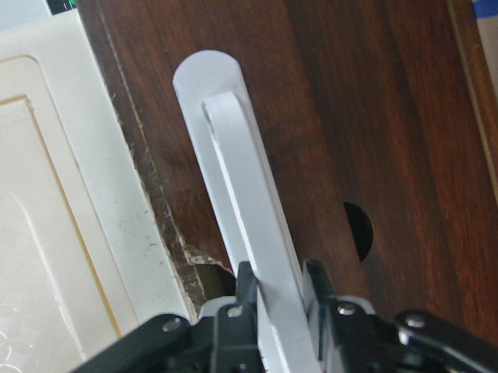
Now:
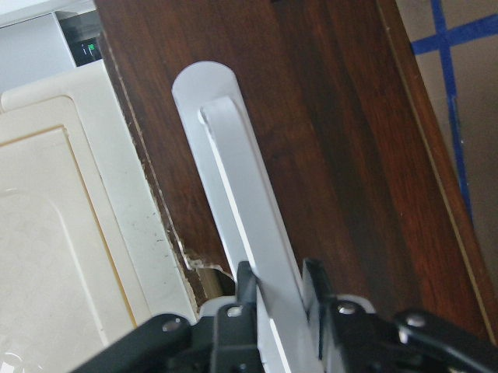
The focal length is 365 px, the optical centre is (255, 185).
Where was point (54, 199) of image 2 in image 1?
[16, 192]
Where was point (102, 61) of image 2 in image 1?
[77, 14]
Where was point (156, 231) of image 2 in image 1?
[149, 234]
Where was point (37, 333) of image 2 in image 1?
[2, 356]
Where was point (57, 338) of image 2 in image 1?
[27, 361]
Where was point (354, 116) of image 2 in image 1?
[398, 94]
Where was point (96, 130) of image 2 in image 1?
[70, 104]
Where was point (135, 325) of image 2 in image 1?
hidden
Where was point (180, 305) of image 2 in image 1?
hidden
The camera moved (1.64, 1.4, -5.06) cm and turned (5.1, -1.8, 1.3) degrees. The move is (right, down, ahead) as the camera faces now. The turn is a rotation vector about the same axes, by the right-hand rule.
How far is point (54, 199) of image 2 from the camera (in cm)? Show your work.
Same point in image 1: (16, 192)
Lens distortion: small
Corrected for the turn = (16, 192) rotated by (-5.1, 1.8, -1.3) degrees = (31, 229)
Disparity in y = 229 - 199 = 30 px
Pixels from centre = 229 - 185 = 44 px
Depth = (focal length × move down - pixels from centre × move ahead) / disparity = (365 × 1.4 - 44 × (-5.06)) / 30 = (511 - (-222.64)) / 30 = 733.64 / 30 = 24.5 cm
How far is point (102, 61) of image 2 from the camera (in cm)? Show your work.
Same point in image 1: (77, 14)
Lens distortion: small
Corrected for the turn = (77, 14) rotated by (-5.1, 1.8, -1.3) degrees = (94, 58)
Disparity in x = 94 - 102 = -8 px, too small to triangulate
Estimated depth ≈ 24.7 cm
